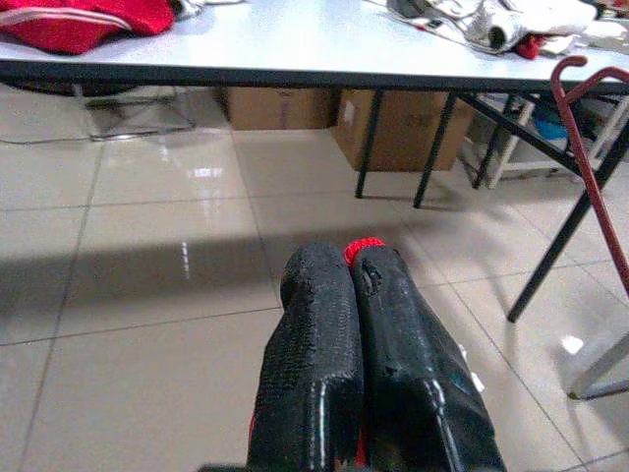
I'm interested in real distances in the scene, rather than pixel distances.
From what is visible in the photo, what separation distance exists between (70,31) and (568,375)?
124.5 centimetres

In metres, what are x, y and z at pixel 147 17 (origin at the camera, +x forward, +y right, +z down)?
(0.523, -0.222, -0.286)

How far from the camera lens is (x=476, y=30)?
0.726 meters

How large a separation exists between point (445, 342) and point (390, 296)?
0.039 ft

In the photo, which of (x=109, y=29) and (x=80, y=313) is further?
(x=80, y=313)

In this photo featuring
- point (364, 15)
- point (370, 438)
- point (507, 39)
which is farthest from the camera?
point (364, 15)

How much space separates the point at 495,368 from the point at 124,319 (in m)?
0.958

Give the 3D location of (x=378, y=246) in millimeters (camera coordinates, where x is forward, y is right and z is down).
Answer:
(91, 14, 2)

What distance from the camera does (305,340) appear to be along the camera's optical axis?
62 mm

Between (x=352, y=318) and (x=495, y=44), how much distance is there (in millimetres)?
777

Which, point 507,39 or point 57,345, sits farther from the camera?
point 57,345

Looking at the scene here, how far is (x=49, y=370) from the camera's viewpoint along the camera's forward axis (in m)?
0.883

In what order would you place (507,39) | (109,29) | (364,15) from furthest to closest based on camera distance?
(364,15) → (507,39) → (109,29)

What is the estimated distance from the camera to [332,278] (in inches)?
3.01

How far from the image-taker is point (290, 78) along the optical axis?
19.13 inches

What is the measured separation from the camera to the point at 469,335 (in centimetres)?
111.1

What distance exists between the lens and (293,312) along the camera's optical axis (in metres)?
0.070

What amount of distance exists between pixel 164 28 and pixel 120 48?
0.348 ft

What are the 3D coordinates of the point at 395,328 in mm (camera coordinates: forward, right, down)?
(65, 13, 15)

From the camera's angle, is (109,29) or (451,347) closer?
(451,347)

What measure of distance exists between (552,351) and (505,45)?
2.739ft

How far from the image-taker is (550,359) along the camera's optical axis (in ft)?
3.534

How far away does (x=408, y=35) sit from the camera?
75.2cm
